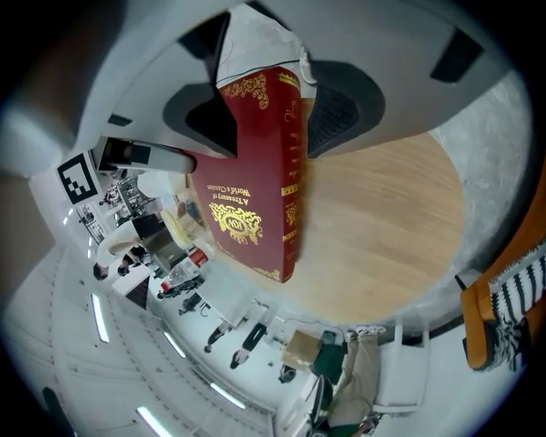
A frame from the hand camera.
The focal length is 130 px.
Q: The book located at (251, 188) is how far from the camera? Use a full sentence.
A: The camera is separated from the book located at (251, 188) by 14.1 centimetres.
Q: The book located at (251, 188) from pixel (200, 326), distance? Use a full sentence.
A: The book located at (251, 188) and pixel (200, 326) sit about 552.9 centimetres from each other.
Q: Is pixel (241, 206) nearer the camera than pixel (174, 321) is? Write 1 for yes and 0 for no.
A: 1
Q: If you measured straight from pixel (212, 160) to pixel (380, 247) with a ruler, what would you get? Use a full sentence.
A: The Euclidean distance from pixel (212, 160) to pixel (380, 247) measures 23.5 centimetres.
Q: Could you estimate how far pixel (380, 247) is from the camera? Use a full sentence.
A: Pixel (380, 247) lies at roughly 13.6 centimetres from the camera.
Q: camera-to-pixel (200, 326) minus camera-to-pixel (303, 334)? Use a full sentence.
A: Along the optical axis, pixel (200, 326) is offset behind pixel (303, 334) by 152.9 centimetres.
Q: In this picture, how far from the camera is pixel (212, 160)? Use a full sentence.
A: In this image, the depth of pixel (212, 160) is roughly 13.3 centimetres.
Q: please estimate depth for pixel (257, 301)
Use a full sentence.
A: In this image, the depth of pixel (257, 301) is roughly 204.1 centimetres.
